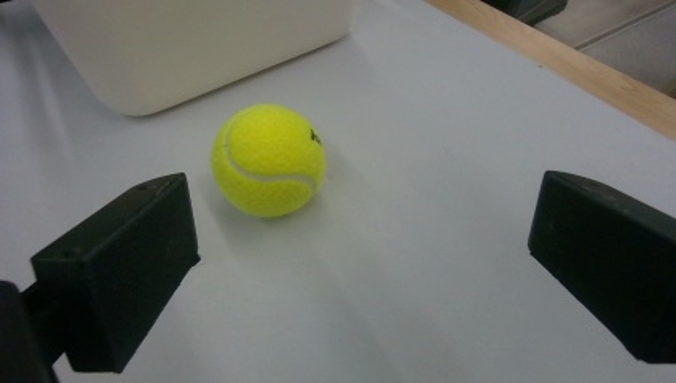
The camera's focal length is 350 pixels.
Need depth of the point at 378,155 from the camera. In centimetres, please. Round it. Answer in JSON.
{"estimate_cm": 26}
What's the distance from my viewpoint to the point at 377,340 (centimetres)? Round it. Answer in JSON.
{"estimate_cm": 18}
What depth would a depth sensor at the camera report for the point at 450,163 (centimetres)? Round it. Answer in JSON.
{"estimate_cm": 26}
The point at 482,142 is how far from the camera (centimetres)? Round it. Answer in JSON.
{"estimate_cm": 27}
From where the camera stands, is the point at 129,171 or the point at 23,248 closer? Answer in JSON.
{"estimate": "point at 23,248"}
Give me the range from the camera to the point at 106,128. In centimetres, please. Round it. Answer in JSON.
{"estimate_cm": 27}
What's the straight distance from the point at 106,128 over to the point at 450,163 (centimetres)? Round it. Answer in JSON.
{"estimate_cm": 27}
